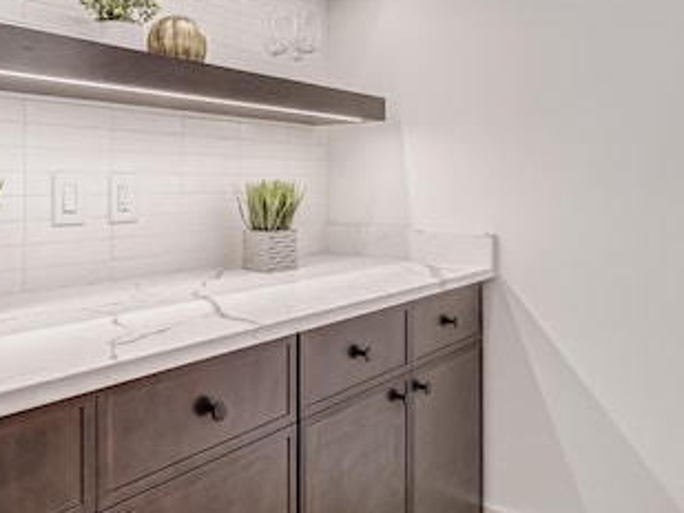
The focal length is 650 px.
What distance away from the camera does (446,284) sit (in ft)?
5.63

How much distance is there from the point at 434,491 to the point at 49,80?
1365 mm

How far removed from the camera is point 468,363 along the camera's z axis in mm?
1907

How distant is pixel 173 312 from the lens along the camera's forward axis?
4.13 ft

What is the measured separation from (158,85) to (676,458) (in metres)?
1.54

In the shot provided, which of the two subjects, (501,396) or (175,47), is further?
(501,396)

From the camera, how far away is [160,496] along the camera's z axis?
1.08 metres

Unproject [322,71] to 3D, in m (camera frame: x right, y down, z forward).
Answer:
(-0.07, -0.65, 2.22)

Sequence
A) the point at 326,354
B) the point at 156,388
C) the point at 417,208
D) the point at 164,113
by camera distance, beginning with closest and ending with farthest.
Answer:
1. the point at 156,388
2. the point at 326,354
3. the point at 164,113
4. the point at 417,208

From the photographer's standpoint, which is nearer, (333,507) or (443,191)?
(333,507)

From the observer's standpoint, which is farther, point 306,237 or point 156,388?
point 306,237

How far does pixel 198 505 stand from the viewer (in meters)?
1.14

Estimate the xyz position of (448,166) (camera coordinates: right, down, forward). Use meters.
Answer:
(0.33, -0.28, 1.97)

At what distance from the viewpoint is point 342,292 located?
1.49 m

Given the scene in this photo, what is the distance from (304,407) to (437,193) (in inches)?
35.7

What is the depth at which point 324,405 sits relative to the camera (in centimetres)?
139

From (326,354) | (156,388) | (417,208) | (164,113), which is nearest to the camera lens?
(156,388)

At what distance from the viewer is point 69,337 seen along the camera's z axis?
108 cm

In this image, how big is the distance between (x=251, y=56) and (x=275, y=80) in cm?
37

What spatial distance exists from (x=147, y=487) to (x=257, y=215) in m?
0.91

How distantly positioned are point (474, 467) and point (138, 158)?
1.30 meters

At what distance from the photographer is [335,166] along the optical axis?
225cm

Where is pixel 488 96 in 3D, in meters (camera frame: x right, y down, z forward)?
(0.43, -0.48, 1.87)
